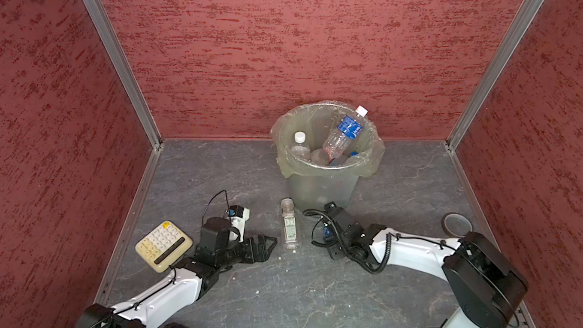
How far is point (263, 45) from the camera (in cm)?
94.9
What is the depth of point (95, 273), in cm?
91.2
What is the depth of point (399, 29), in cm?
91.1
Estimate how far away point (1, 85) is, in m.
0.602
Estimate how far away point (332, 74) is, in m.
1.031
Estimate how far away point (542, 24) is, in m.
0.831
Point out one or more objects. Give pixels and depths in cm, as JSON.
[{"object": "clear bottle blue cap", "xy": [337, 163], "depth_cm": 94.4}, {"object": "translucent green bin liner", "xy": [312, 140], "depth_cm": 103.0}]
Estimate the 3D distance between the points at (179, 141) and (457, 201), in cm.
105.5
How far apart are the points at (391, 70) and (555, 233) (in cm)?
64.2
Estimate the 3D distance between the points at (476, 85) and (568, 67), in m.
0.319
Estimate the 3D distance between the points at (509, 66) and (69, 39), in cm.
125.1
